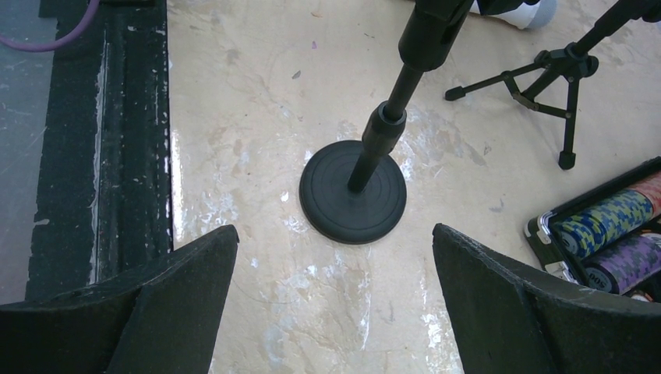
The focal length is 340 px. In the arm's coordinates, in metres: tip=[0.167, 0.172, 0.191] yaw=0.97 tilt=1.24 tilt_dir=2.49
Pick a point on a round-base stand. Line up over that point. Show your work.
Round-base stand: at (354, 217)
Spot straight below the gripper: (307, 300)
Gap right in the image: about 0.041 m
Gap up in the image: about 0.076 m
Image right, in the arm's axes = (cos(yaw), sin(yaw)) = (cos(0.97), sin(0.97)) = (0.565, 0.825)
Image up, in the arm's axes = (-sin(yaw), cos(yaw)) = (-0.825, 0.565)
Move = gap right * image right + gap up * image up = 0.041 * (0.565, 0.825) + 0.076 * (-0.825, 0.565) = (-0.040, 0.077) m
New position = tip + move = (0.167, 0.172) + (-0.040, 0.077) = (0.127, 0.249) m
Length of the move = sqrt((-0.040)^2 + 0.077^2) = 0.087 m
Lined up before the move (within 0.02 m)? 0.087 >= 0.02, so no
